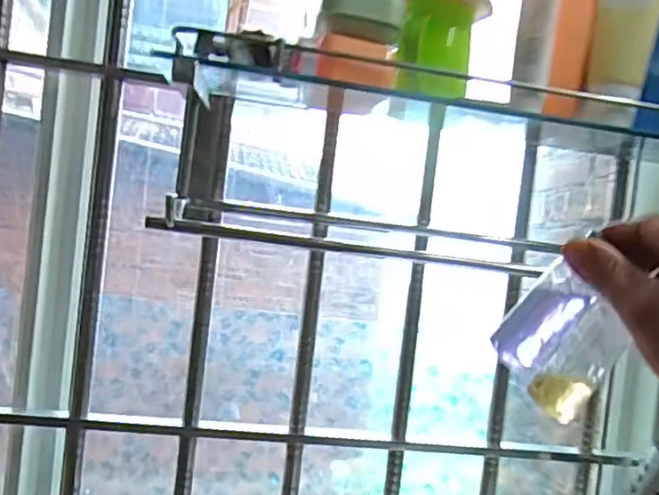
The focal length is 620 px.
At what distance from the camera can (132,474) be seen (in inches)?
29.07

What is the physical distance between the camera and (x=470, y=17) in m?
0.589

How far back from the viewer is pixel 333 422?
0.752 meters

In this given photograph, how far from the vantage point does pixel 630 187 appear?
797 mm

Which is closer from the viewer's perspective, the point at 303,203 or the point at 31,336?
the point at 31,336

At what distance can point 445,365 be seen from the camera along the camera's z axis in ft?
2.539

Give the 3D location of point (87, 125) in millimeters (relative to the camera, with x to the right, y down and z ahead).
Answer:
(-262, -131, 711)

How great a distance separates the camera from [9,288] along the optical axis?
72.8 cm

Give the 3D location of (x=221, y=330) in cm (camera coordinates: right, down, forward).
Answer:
(-12.5, 10.0, 74.5)

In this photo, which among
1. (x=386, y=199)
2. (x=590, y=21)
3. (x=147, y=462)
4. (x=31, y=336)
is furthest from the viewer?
(x=386, y=199)

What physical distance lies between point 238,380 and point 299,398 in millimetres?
126

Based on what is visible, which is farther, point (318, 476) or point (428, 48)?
point (318, 476)

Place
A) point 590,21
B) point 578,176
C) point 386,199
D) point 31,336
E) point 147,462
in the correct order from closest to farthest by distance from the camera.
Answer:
point 590,21 < point 31,336 < point 147,462 < point 386,199 < point 578,176

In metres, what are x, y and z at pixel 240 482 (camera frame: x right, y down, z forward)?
(-0.106, 0.285, 0.753)

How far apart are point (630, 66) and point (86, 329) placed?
22.85 inches

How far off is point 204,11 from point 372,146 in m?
0.262

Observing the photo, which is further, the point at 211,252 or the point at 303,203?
the point at 303,203

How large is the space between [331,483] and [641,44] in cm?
58.6

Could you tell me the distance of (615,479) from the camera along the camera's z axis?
0.760m

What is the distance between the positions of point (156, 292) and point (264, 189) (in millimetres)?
176

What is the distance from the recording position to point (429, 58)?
0.597m

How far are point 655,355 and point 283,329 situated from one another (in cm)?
53.7

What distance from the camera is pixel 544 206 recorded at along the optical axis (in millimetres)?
1105
